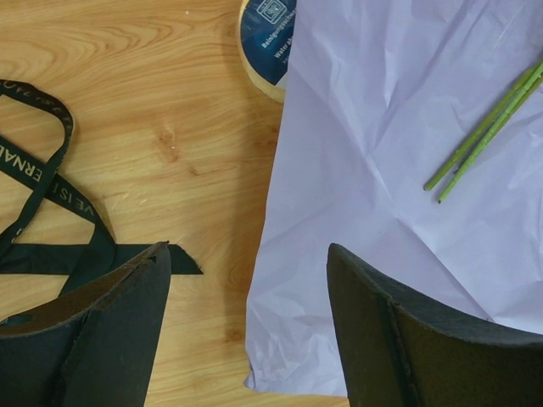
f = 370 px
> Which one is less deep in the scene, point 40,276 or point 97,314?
point 97,314
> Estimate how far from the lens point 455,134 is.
34.0 cm
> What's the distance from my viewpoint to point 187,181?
30.6 cm
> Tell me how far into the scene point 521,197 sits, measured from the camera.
34.4 cm
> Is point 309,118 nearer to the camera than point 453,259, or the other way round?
point 309,118
